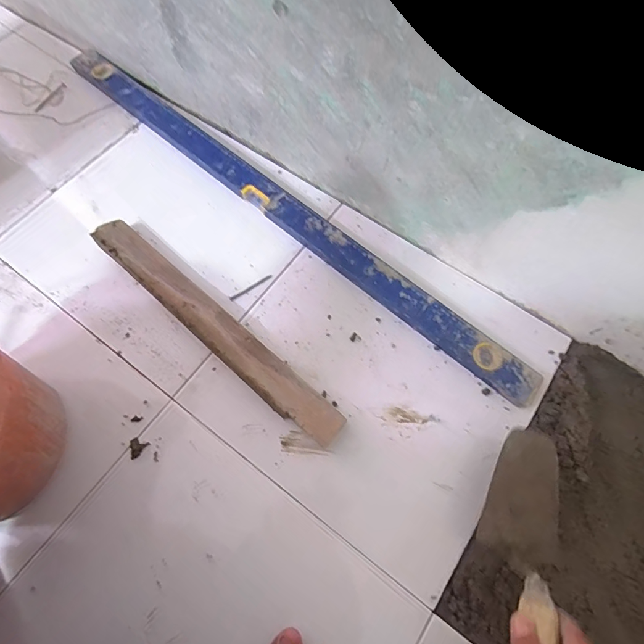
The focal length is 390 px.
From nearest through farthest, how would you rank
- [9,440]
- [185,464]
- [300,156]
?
[9,440] → [185,464] → [300,156]

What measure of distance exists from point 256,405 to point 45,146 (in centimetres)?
60.8

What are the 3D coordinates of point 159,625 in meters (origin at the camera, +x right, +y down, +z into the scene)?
(-0.179, 0.335, 0.433)

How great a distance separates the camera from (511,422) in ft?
1.670

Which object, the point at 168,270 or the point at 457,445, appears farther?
the point at 168,270

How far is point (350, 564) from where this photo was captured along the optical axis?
451 mm

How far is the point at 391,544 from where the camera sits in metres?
0.459

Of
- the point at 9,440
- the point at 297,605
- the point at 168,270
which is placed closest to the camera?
the point at 9,440

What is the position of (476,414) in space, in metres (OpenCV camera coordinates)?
(0.203, 0.121, 0.516)

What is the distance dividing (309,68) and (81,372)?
1.625 feet

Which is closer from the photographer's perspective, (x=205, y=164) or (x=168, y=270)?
(x=168, y=270)

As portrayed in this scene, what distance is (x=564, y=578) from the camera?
0.452 meters

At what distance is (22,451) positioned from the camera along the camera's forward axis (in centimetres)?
40.4

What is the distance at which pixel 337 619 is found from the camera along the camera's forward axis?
430 millimetres

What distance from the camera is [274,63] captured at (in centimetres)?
50.4

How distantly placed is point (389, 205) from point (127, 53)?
544 millimetres

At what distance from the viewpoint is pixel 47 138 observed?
0.704m

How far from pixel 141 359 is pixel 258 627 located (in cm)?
35.4

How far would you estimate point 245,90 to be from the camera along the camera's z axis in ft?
1.927

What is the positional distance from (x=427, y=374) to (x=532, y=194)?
0.253 metres

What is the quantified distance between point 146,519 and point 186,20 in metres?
0.661

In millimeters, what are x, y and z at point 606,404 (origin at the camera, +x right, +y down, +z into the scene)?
(380, 110, 525)

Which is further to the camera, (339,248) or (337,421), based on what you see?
(339,248)
